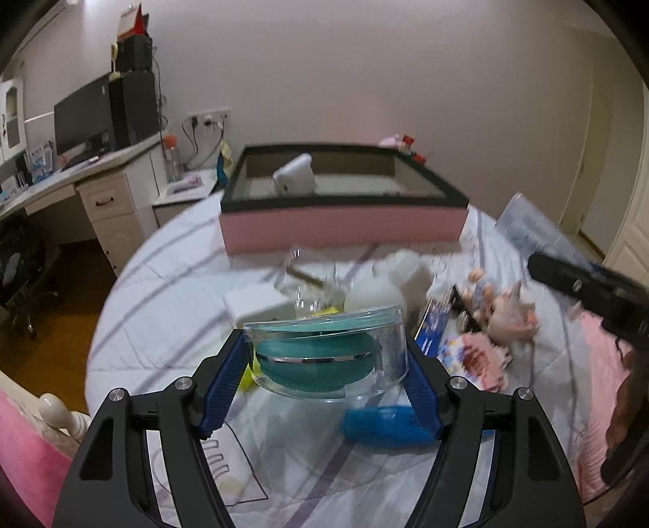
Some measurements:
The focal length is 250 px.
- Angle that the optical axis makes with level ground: 39°
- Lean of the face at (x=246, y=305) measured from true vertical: 75°
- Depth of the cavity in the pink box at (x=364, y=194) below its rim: 5.1 cm
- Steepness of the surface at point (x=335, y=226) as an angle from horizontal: 86°
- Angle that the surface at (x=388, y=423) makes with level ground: 6°
